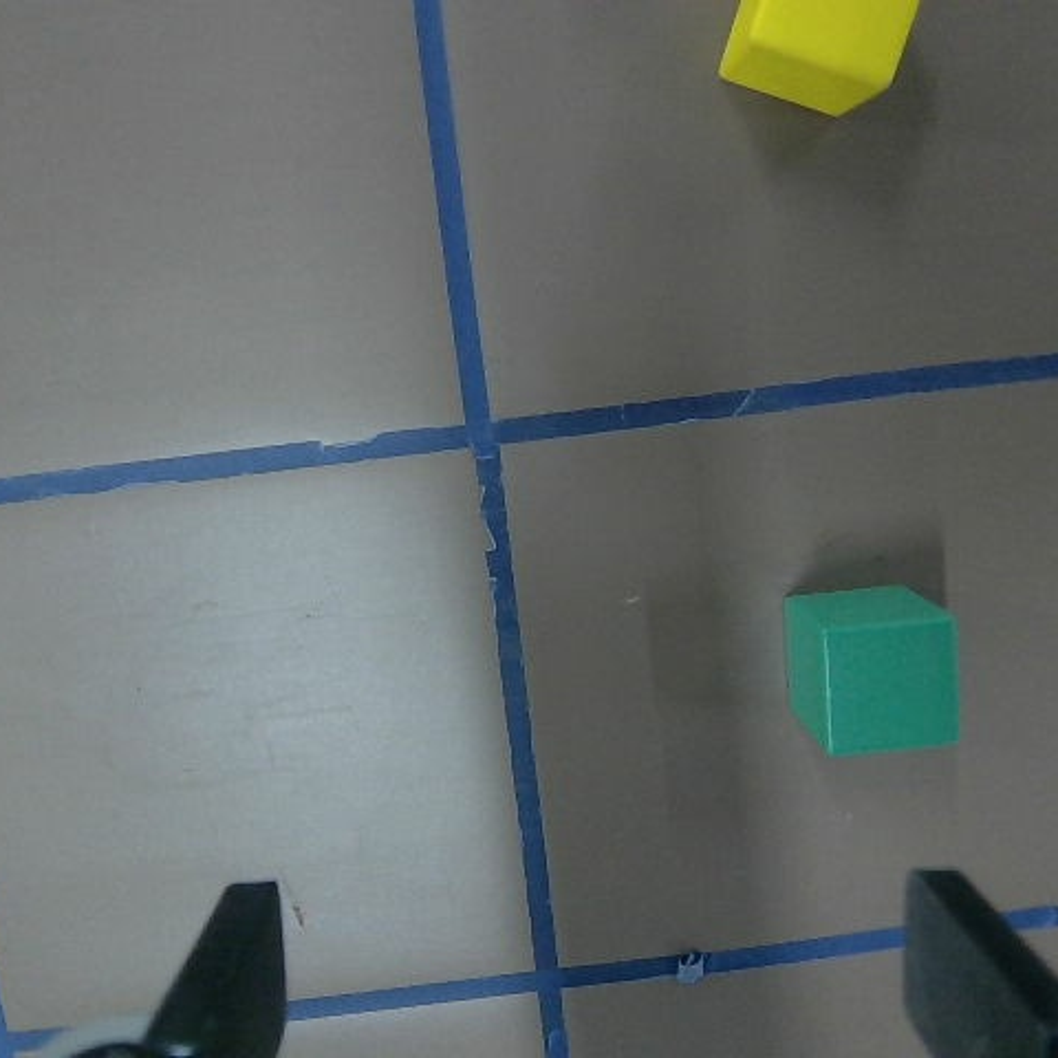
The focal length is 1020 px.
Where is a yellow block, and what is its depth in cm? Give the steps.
Location: (825, 56)
Opposite edges: (724, 57), (900, 57)
Size in pixels = 900 - 724 = 176 px
Real size ≈ 5.9 cm
Distance = focal length * real size / size in pixels = 1020 * 5.9 / 176 = 34.2 cm
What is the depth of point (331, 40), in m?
0.372
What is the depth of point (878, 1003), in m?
0.453
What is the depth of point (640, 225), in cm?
38.7
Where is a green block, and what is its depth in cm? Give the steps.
Location: (869, 651)
Opposite edges: (787, 678), (958, 662)
Size in pixels = sqrt((958 - 787)^2 + (678 - 662)^2) = 172 px
Real size ≈ 6.6 cm
Distance = focal length * real size / size in pixels = 1020 * 6.6 / 172 = 39.1 cm
